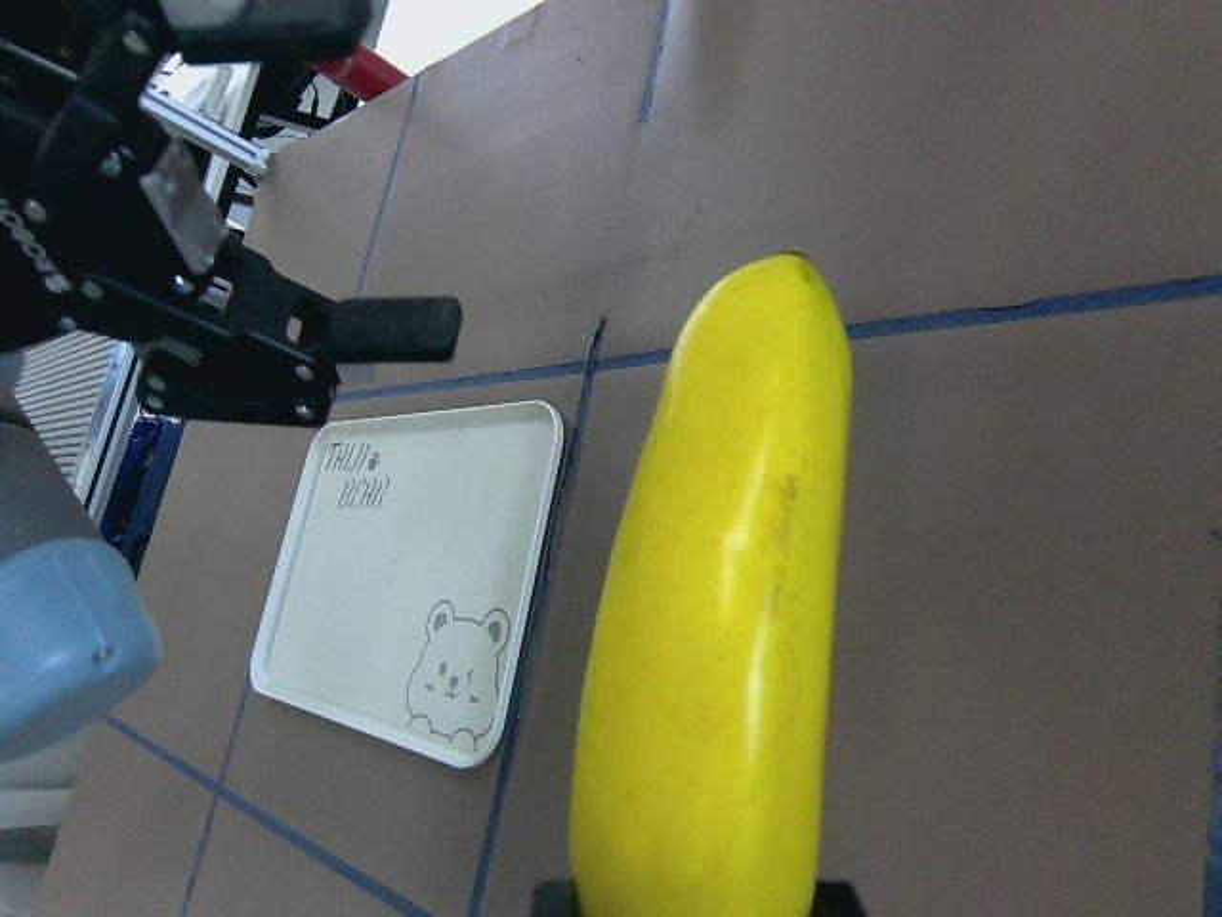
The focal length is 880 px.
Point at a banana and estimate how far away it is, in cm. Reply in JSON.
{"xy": [697, 774], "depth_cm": 12.1}
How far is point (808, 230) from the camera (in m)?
0.55
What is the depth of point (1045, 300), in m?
0.43
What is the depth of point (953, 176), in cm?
48.6
